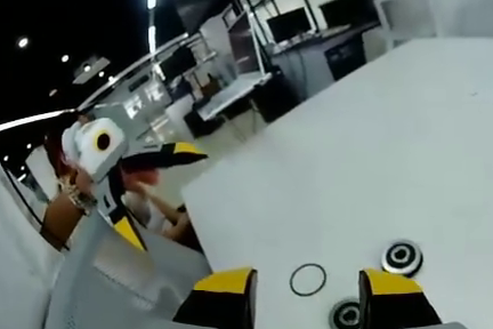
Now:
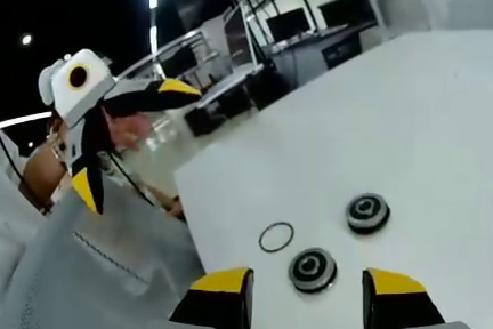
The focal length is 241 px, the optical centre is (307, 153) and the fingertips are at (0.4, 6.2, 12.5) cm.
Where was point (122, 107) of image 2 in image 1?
[137, 164]
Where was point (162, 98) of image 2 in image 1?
[176, 157]
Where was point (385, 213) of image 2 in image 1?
[419, 259]
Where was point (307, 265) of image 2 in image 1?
[348, 315]
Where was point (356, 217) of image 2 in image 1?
[393, 265]
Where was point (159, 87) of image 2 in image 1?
[173, 148]
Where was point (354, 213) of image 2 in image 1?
[390, 261]
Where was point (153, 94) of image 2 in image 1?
[168, 155]
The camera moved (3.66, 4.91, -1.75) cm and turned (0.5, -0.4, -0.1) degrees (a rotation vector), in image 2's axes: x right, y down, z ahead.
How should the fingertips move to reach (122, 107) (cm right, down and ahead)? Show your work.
Match in image 1: (137, 164)
Lens distortion: too large to triangulate
Depth ≈ 20.7 cm
Right of the camera ≈ -20.5 cm
Down from the camera ≈ -5.0 cm
From the fingertips = (right, down, depth) - fingertips = (-20.5, -5.0, 20.7) - (0.4, 6.2, 12.5) = (-20.9, -11.2, 8.2) cm
Between the fingers? no
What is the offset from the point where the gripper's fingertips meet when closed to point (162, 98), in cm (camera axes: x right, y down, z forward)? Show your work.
Match in image 1: (176, 157)
Lens distortion: too large to triangulate
Depth ≈ 20.6 cm
Right of the camera ≈ -14.5 cm
Down from the camera ≈ -5.5 cm
From the fingertips = (right, down, depth) - fingertips = (-14.5, -5.5, 20.6) - (0.4, 6.2, 12.5) = (-14.9, -11.7, 8.1) cm
Between the fingers? no
